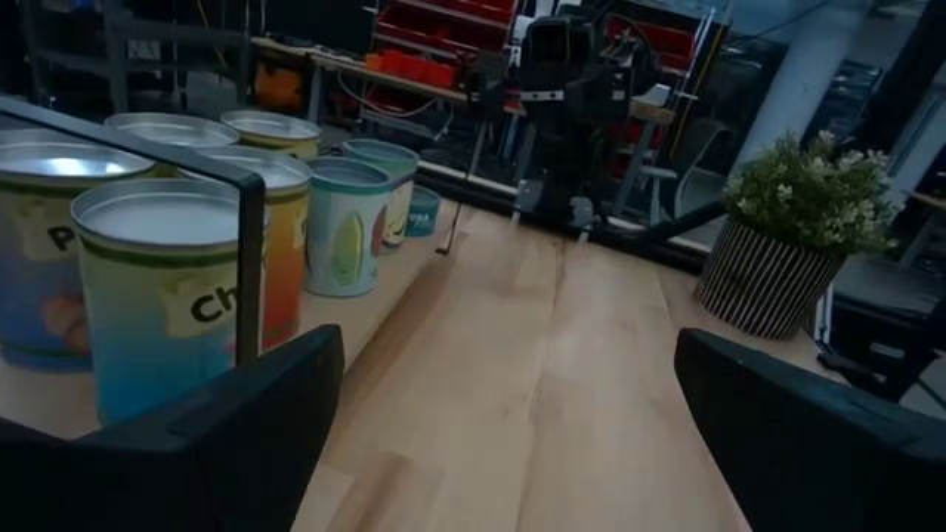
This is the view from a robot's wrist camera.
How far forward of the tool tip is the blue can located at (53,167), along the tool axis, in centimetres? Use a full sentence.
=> Counting only the direction the gripper points, the blue can located at (53,167) is ahead of the jaw tips by 9.8 cm.
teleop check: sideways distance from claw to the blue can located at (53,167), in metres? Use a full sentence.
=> For the fingers to line up with the blue can located at (53,167), the hand should shift 0.182 m to the left.
